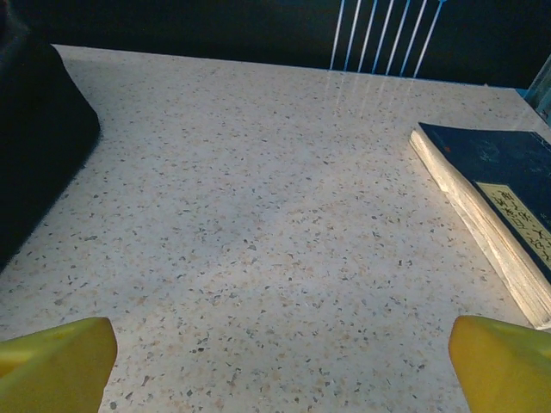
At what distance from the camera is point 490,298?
0.659ft

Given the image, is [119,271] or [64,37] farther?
[64,37]

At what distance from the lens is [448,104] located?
1.214 feet

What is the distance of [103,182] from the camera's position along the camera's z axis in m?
0.25

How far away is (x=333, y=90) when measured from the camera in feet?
1.22

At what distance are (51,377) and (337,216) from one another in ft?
0.64

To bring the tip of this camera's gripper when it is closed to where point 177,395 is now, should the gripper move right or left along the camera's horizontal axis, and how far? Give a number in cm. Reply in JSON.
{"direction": "left", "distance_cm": 4.7}

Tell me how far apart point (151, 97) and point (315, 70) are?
0.19m

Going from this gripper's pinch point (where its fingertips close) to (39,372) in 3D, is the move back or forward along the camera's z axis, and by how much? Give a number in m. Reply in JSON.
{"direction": "back", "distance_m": 0.026}

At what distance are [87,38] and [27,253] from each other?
0.34m

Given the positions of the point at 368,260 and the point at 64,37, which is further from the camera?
the point at 64,37

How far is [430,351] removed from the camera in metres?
0.18

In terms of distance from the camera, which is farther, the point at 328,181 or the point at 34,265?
the point at 328,181

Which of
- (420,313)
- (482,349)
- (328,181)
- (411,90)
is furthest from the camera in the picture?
(411,90)

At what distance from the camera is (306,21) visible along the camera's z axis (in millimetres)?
400

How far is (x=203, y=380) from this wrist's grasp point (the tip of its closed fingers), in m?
0.09

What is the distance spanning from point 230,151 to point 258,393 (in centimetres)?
18.7

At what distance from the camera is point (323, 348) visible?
173 millimetres

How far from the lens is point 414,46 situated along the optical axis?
1.358 ft

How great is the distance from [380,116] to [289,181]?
0.14 meters

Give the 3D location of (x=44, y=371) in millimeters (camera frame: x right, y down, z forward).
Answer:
(-47, 33, 68)

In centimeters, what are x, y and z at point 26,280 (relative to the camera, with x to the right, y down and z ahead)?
(-14.1, 3.9, 18.7)

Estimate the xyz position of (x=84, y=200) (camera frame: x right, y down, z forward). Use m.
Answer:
(-0.133, -0.006, 0.232)

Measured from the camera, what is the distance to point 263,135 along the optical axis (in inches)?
11.90

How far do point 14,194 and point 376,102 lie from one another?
0.33 meters

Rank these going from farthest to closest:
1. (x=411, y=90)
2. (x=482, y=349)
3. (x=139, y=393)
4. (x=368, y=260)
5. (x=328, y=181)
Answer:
(x=411, y=90) > (x=328, y=181) > (x=368, y=260) > (x=139, y=393) > (x=482, y=349)

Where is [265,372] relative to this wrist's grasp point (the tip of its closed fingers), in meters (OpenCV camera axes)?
(-0.007, 0.044, 0.070)
